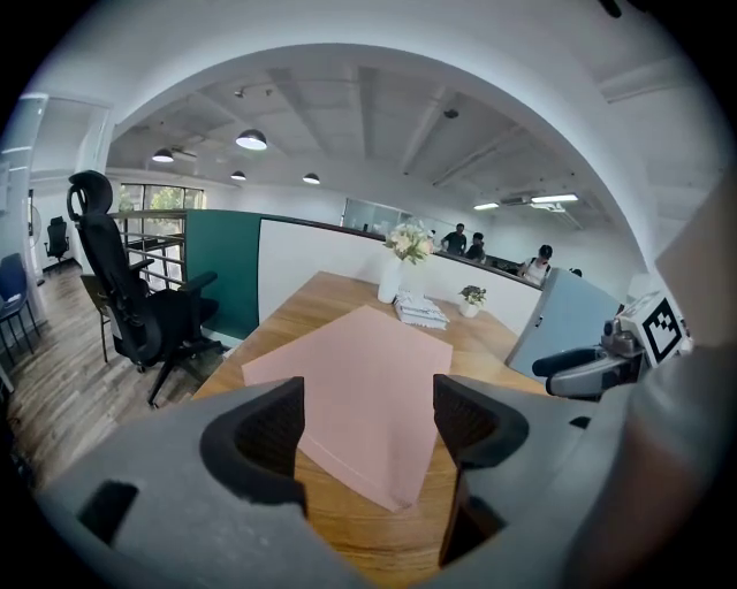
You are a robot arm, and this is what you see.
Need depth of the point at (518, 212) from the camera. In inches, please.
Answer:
About 161.2 inches.
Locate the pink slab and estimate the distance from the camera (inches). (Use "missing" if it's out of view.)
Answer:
(369, 392), 8.0 inches
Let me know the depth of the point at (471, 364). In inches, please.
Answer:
Looks like 15.8 inches.
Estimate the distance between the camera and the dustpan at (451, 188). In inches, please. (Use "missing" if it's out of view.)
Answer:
missing
